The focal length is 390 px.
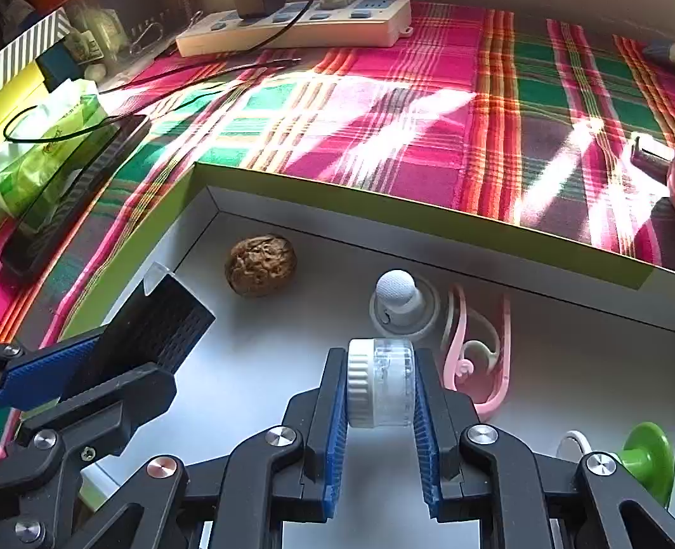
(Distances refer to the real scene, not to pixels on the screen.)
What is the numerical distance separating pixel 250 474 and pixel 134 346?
64 mm

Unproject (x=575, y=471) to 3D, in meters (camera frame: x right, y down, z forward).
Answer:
(0.049, 0.043, 0.064)

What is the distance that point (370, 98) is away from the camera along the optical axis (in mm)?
243

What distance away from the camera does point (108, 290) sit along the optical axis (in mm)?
150

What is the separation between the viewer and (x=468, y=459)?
2.90 inches

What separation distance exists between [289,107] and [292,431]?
0.231m

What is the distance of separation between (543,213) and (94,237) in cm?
26.6

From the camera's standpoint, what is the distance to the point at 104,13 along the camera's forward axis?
0.354 meters

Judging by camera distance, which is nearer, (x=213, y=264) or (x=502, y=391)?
(x=502, y=391)

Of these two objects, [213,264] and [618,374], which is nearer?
[618,374]

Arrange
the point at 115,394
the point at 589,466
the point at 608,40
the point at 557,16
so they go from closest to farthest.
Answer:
the point at 589,466 < the point at 115,394 < the point at 608,40 < the point at 557,16

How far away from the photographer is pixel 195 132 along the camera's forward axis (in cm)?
26.3

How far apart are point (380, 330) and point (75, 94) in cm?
34.8

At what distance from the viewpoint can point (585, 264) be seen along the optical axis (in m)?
0.119

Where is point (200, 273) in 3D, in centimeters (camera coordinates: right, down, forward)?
(-6.7, 0.0, 18.3)

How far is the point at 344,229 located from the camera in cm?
16.7

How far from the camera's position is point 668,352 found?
114 millimetres

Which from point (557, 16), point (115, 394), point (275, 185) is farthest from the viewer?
point (557, 16)

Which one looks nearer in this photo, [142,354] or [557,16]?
[142,354]

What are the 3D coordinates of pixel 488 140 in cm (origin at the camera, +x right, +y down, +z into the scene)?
(8.6, -7.8, 20.4)

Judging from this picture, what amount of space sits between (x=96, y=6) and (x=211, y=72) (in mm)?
239

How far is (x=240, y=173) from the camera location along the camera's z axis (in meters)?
0.169

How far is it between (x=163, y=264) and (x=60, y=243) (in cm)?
12.7
